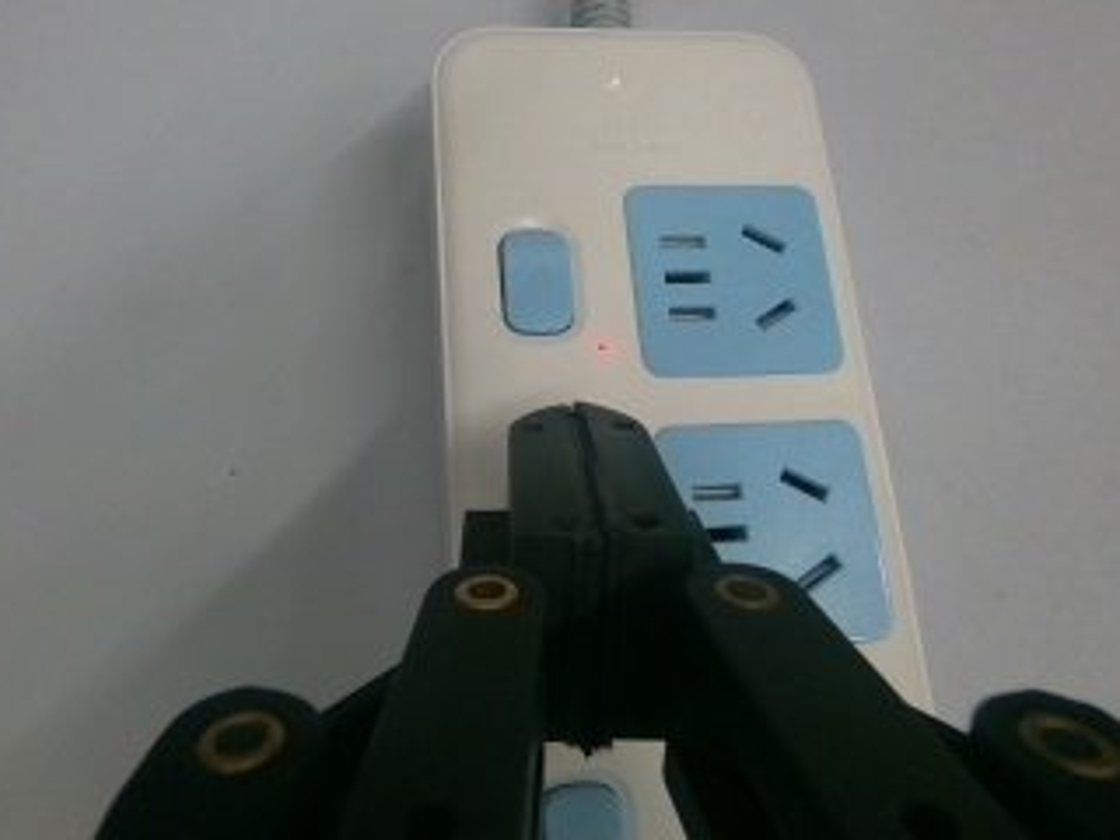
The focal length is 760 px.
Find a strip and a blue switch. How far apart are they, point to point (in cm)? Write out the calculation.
Strip: pixel (670, 264), depth ≈ 12.8 cm
Blue switch: pixel (540, 281), depth ≈ 12.6 cm
Difference across the image ≈ 2.2 cm
Depth difference = 12.8 − 12.6 = 0.2 cm
Distance = √(difference across the image² + depth difference²) = √(2.2² + 0.2²) = 2.2 cm
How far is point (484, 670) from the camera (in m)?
0.06
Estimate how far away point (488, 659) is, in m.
0.06
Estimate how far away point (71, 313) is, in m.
0.14
